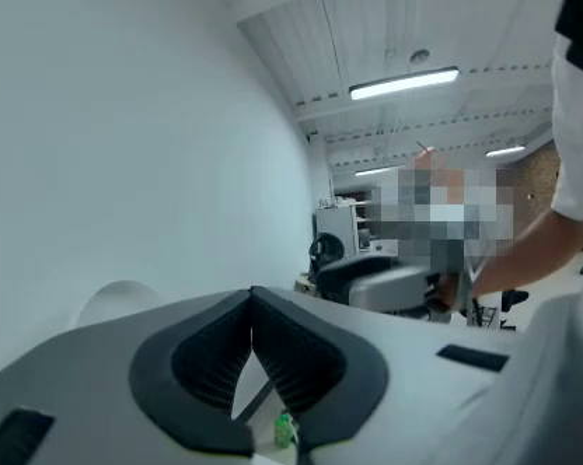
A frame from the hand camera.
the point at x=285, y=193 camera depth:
1.914 m
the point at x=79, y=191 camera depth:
0.347 m
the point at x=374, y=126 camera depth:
3.410 m
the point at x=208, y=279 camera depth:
0.843 m
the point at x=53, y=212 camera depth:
0.293 m
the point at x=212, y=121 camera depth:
0.871 m
